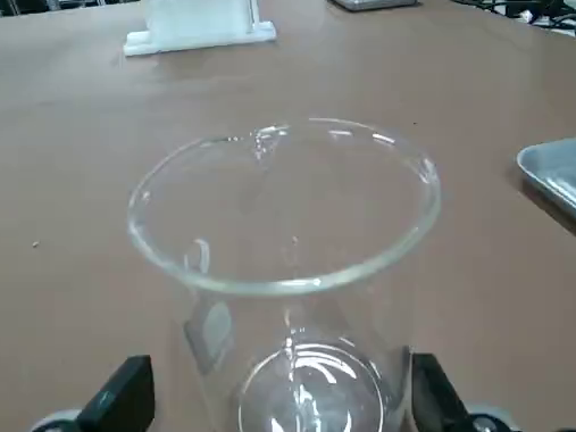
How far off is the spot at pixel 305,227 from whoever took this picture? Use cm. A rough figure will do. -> Maybe 26 cm.
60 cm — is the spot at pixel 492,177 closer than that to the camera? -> yep
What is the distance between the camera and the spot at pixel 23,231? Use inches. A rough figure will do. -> The spot at pixel 23,231 sits about 11 in away.
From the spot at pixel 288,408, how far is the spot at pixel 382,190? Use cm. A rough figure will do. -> Estimated: 16 cm.
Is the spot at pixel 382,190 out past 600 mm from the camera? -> nope
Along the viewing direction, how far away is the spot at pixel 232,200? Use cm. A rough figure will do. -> The spot at pixel 232,200 sits about 29 cm away.
